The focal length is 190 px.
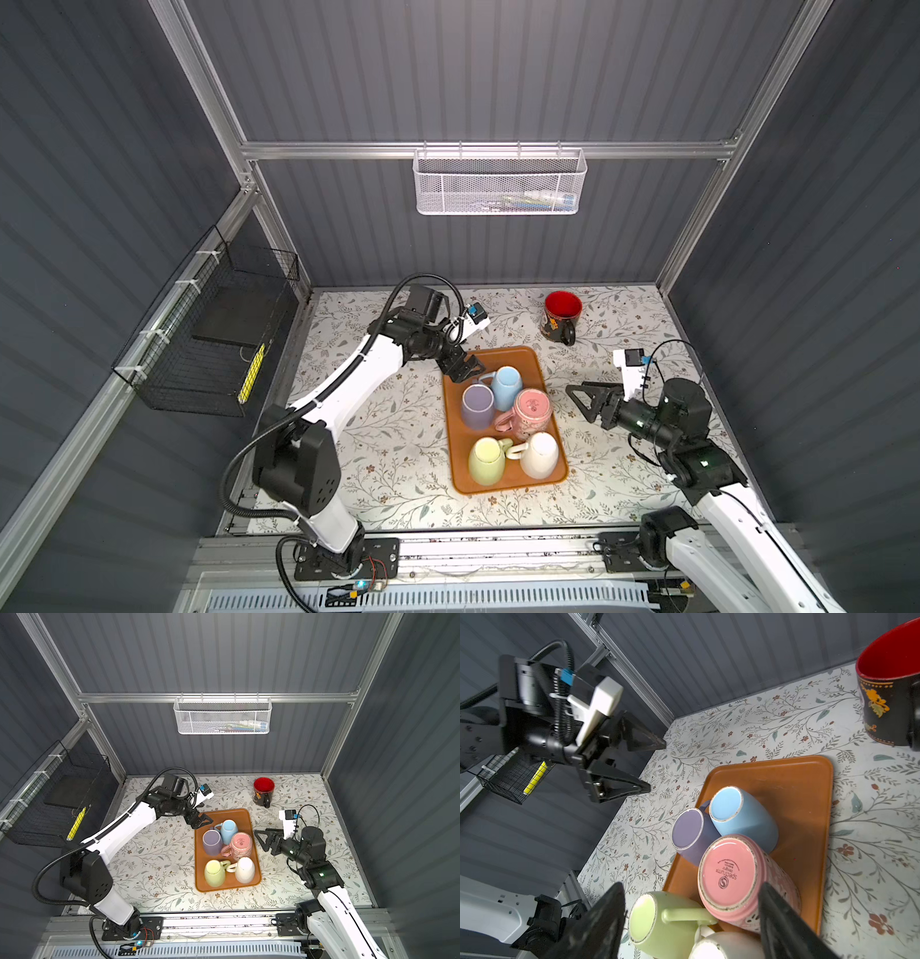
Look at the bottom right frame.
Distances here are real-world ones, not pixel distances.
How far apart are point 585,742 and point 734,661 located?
0.515 meters

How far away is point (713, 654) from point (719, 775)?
368mm

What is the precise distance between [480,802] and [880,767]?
943mm

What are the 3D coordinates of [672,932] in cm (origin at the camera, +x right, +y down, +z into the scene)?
(-2.3, 18.3, 26.2)

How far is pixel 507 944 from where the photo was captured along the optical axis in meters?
0.373

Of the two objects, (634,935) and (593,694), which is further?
(634,935)

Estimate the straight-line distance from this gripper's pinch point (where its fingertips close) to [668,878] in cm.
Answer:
33.8

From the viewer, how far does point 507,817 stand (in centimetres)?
61.3

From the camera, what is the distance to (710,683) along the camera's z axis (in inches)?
27.03

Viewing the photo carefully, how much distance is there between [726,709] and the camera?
2.125ft

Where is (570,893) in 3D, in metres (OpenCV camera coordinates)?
(-0.392, 0.330, 0.649)

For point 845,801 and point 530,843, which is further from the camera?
point 530,843

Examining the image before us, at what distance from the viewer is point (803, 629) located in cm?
43.5

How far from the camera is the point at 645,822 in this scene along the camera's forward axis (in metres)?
0.592

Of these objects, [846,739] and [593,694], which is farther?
[846,739]

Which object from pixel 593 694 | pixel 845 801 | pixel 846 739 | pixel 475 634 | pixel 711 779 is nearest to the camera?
pixel 593 694

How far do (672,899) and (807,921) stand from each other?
177mm

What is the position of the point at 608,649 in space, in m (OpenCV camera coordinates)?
(-0.318, -0.499, 0.747)

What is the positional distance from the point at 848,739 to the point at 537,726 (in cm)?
49.3

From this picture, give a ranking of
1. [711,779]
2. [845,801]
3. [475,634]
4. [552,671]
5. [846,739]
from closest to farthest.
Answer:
[552,671]
[845,801]
[846,739]
[711,779]
[475,634]

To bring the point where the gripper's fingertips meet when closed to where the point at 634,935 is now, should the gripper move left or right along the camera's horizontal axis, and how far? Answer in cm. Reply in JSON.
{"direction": "left", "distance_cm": 7.4}

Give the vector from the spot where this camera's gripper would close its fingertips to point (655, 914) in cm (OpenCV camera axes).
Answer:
(-4.6, 11.0, 16.5)

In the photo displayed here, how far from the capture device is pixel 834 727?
358 millimetres

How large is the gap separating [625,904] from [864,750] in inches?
15.27

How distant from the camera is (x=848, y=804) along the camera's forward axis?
27.9 cm

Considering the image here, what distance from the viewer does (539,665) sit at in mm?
240

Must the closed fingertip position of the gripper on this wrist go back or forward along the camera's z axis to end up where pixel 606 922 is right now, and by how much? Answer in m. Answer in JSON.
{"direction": "back", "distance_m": 0.023}
